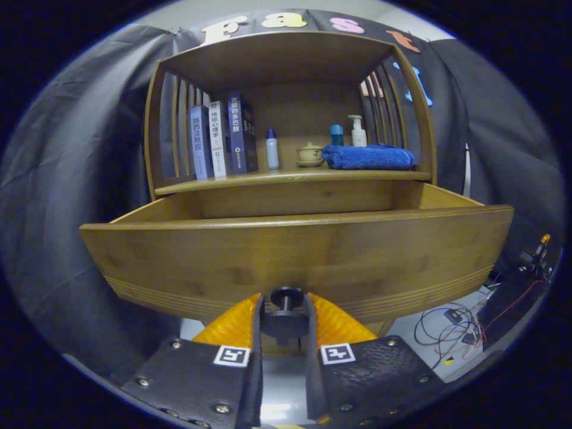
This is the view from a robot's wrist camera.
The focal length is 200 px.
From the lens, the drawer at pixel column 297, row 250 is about 13 cm away.
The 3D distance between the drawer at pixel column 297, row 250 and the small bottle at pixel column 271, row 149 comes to 47 cm.
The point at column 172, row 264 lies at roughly 14 cm from the camera.
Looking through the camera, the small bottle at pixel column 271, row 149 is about 53 cm away.
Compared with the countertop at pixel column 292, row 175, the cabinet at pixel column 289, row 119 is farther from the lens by 29 cm.
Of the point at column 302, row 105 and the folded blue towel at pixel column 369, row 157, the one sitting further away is the point at column 302, row 105.
